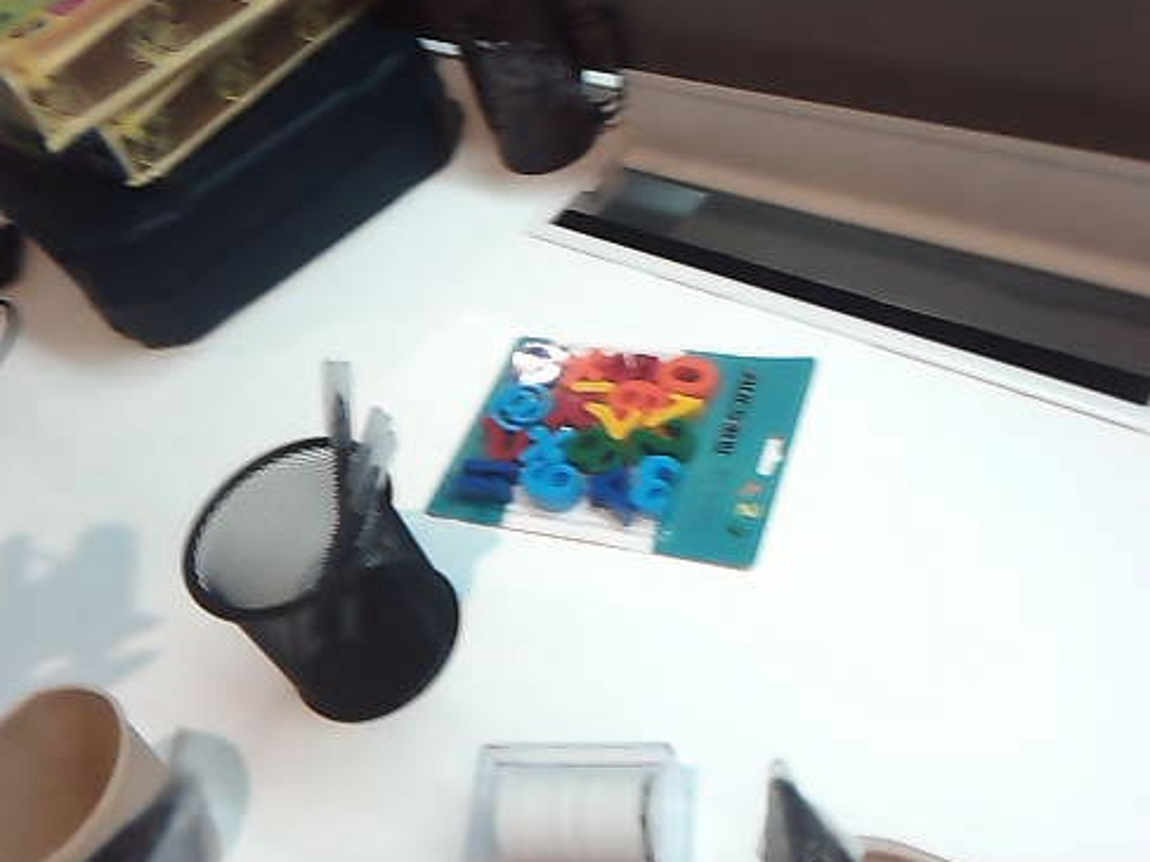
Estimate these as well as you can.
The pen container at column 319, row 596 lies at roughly 41.4 cm from the camera.
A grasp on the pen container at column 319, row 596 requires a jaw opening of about 7.7 cm.
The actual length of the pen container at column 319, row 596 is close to 12.7 cm.
